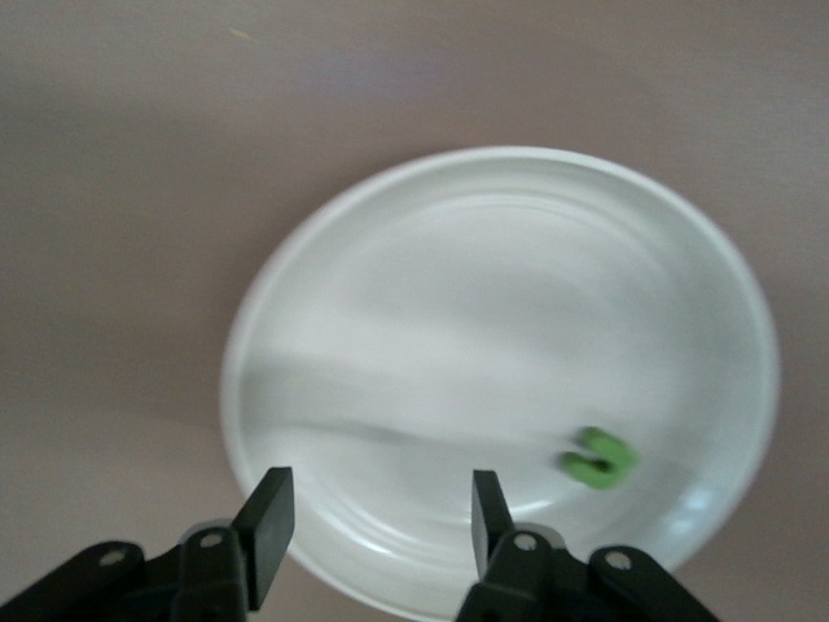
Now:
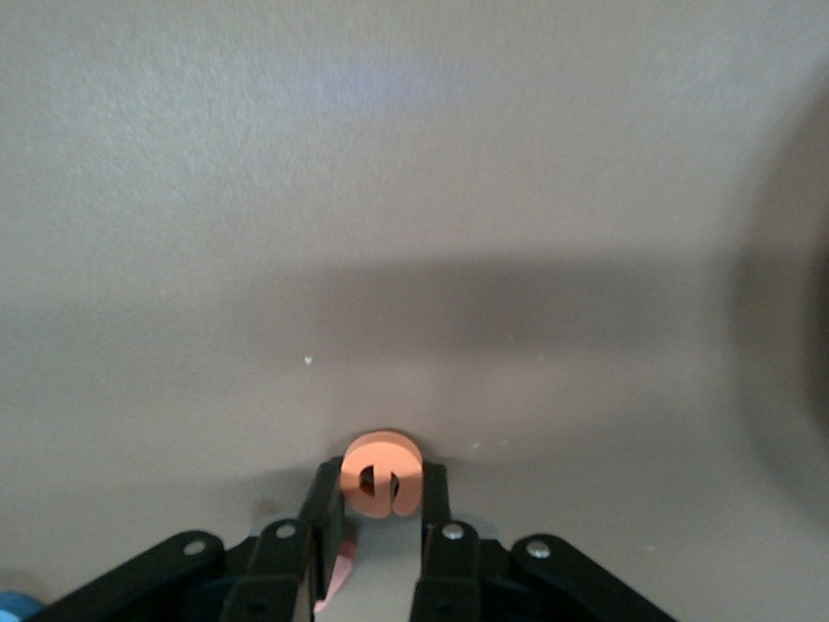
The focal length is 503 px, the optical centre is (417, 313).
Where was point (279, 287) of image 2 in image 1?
out of view
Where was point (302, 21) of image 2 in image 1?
out of view
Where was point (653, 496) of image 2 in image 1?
[143, 450]
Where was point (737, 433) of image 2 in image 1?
[208, 426]
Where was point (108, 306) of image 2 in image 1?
out of view
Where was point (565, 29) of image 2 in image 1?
[99, 85]
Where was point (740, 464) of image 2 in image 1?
[209, 448]
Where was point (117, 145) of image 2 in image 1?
out of view
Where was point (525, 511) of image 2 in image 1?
[44, 429]
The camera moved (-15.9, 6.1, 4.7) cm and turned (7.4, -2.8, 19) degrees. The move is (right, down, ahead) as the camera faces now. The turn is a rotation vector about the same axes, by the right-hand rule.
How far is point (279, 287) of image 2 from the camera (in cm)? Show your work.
In image 1: out of view, so can't triangulate
Estimated depth ≈ 14.9 cm
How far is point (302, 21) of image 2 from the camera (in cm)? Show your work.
In image 1: out of view, so can't triangulate
Estimated depth ≈ 13.5 cm
